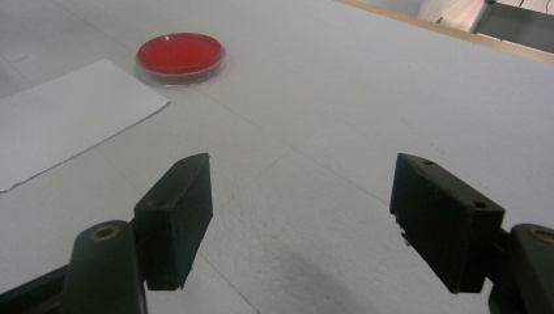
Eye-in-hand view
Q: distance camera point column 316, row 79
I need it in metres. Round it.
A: I'd estimate 0.26 metres.
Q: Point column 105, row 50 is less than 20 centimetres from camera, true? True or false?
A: false
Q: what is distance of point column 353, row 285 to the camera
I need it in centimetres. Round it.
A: Looks like 13 centimetres.
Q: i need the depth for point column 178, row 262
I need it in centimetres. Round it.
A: 7 centimetres, roughly.
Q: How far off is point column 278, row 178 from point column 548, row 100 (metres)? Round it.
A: Around 0.27 metres.
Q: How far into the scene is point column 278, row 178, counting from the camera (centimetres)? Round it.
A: 18 centimetres, roughly.
